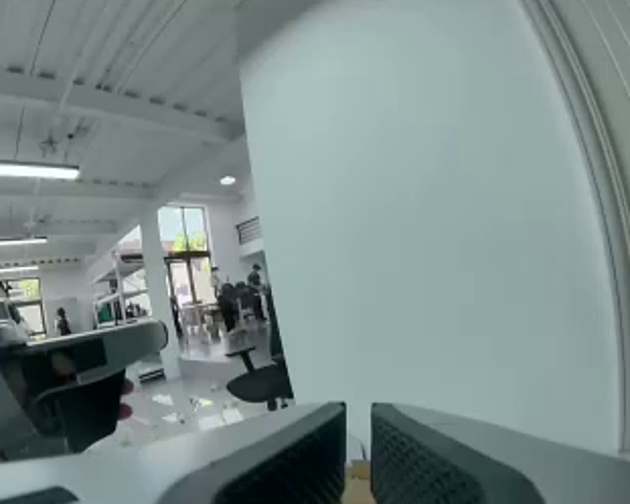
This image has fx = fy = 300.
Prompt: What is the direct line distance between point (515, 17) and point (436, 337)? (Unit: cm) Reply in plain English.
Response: From point (515, 17) to point (436, 337) it is 130.0 centimeters.

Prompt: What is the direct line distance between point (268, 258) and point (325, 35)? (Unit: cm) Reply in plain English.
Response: From point (268, 258) to point (325, 35) it is 122.3 centimeters.

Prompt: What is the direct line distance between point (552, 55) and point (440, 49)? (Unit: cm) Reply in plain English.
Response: From point (552, 55) to point (440, 49) it is 43.6 centimeters.

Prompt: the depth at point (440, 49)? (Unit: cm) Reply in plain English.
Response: The camera is separated from point (440, 49) by 102.7 centimeters.

